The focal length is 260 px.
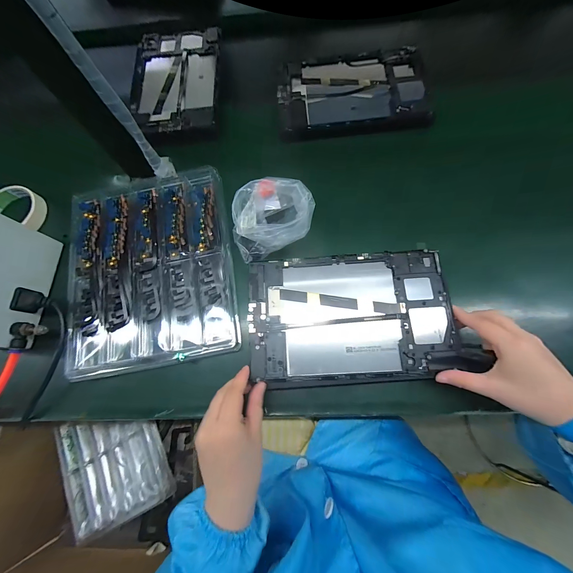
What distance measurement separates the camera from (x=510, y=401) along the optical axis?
0.249 m

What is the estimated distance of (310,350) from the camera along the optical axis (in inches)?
12.01

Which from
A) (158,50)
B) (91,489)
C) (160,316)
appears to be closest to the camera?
(160,316)

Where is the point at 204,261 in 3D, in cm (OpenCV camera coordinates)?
(-11.5, -3.5, 35.8)

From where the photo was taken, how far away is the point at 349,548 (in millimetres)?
234

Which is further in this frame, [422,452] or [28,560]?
[28,560]

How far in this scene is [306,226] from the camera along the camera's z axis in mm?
320

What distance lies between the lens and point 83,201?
15.23 inches

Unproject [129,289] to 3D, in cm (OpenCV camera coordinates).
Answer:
(-21.2, 0.4, 34.8)

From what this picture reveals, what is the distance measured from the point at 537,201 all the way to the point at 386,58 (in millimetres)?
355

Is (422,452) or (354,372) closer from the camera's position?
(354,372)

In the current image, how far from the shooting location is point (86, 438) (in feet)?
1.859

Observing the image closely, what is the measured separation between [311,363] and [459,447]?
94.5 cm

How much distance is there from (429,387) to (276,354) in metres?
0.192

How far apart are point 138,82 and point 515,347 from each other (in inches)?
26.46

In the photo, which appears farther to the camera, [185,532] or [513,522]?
[513,522]

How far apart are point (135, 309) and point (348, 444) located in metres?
0.374

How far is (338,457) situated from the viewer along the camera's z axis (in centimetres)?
39.1

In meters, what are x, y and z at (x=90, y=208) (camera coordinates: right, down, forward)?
(-0.297, -0.118, 0.390)

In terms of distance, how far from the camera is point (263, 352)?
305 millimetres

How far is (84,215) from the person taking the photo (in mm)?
385

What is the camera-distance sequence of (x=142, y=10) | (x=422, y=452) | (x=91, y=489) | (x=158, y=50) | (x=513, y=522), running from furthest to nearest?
(x=513, y=522)
(x=142, y=10)
(x=91, y=489)
(x=158, y=50)
(x=422, y=452)

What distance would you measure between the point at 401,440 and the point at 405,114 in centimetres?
51.2
